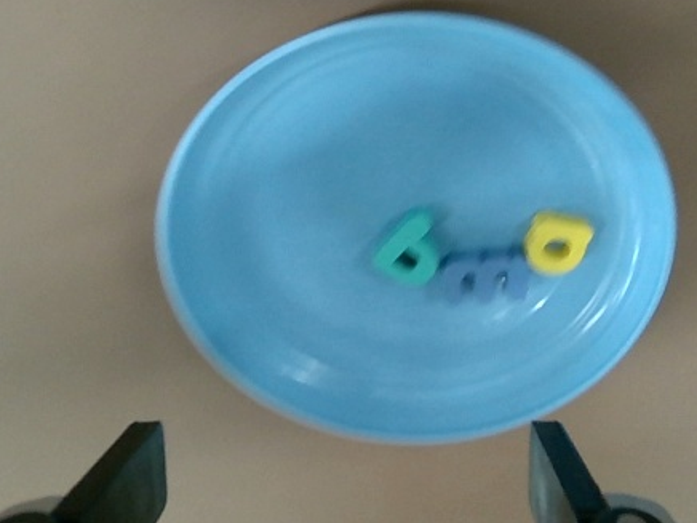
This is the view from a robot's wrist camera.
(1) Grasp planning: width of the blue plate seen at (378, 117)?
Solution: around 19.3 cm
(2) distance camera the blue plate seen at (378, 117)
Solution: around 23.1 cm
